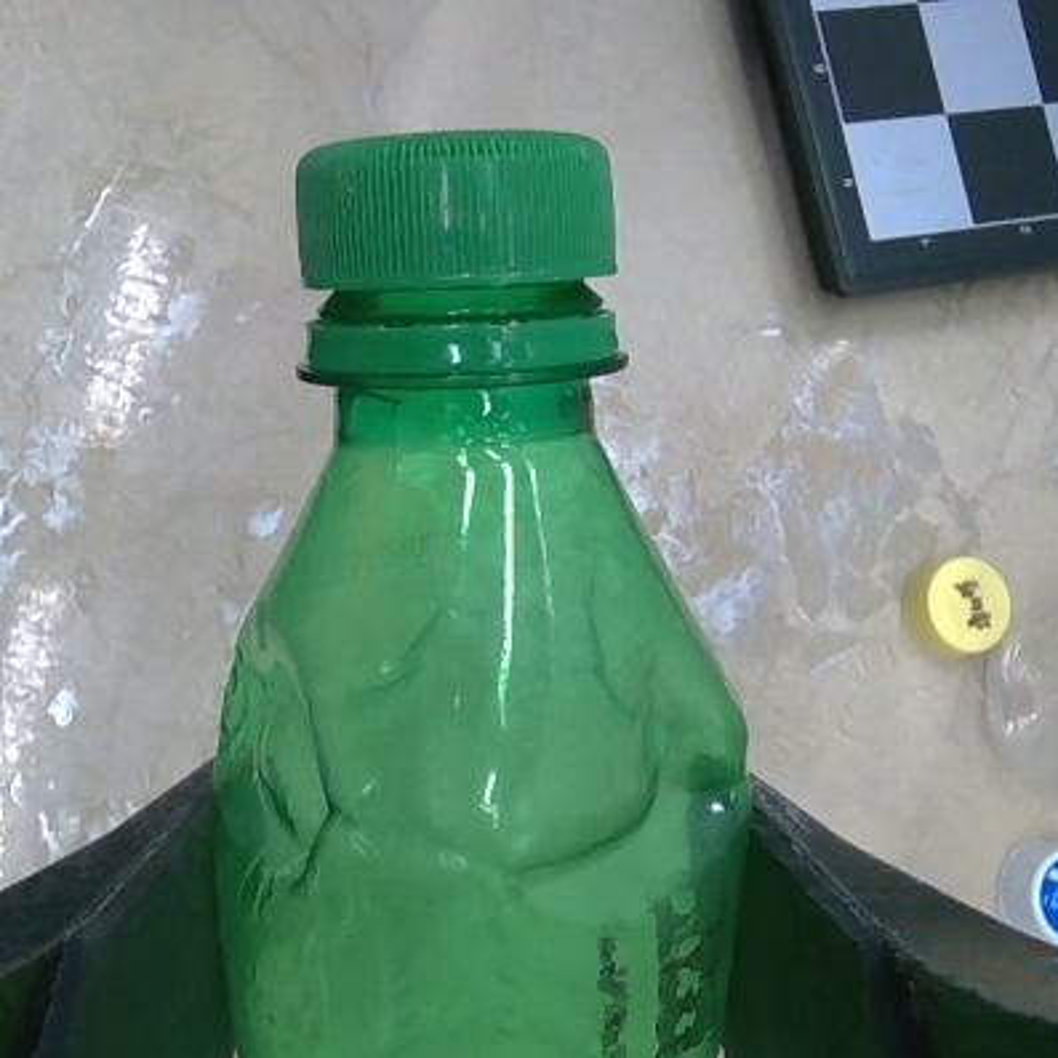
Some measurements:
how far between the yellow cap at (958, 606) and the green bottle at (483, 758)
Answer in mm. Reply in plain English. Straight-line distance, the yellow cap at (958, 606) to the green bottle at (483, 758): 258 mm.
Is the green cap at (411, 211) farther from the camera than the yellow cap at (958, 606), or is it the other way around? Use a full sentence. Comparing the yellow cap at (958, 606) and the green cap at (411, 211), the more distant object is the yellow cap.
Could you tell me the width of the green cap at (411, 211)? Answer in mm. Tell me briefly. Edge to edge, the green cap at (411, 211) spans 12 mm.
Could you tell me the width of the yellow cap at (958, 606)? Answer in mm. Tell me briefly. Width-wise, the yellow cap at (958, 606) comes in at 32 mm.
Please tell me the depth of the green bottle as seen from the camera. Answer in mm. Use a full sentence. Seen from the camera, the green bottle lies at a depth of 94 mm.
